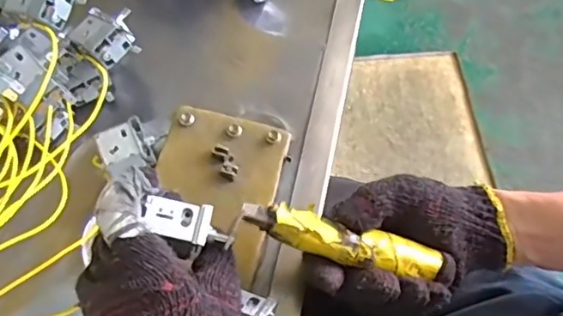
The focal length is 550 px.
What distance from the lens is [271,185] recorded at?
1.431 ft

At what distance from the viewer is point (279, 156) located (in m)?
0.449

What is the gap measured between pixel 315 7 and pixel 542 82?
1.001m

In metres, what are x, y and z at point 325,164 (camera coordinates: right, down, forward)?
(0.036, 0.005, 0.443)

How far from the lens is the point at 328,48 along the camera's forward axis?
0.508 m

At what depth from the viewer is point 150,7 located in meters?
0.616

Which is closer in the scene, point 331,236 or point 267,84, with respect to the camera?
point 331,236

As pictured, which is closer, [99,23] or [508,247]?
[508,247]

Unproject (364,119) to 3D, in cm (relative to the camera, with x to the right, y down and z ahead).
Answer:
(20.1, -9.2, 132.9)

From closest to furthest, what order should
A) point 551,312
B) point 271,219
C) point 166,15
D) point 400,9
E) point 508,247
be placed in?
point 271,219
point 508,247
point 551,312
point 166,15
point 400,9

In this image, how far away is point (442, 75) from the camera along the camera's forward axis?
1367mm

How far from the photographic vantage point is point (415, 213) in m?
0.363

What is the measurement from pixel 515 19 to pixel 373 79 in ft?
1.352

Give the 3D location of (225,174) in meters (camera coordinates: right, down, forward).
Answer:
(-0.044, 0.013, 0.430)

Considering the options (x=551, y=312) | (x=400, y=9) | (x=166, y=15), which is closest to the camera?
(x=551, y=312)

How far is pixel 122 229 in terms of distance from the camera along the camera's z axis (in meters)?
0.299

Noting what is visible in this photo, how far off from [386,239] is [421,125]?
3.306 ft

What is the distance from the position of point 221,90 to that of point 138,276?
22.2 cm

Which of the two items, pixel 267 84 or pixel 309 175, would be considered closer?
pixel 309 175

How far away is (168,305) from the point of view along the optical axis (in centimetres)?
29.1

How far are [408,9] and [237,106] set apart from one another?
3.727 ft

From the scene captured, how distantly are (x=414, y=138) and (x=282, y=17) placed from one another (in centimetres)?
84.2

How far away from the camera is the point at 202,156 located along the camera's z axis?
1.434ft
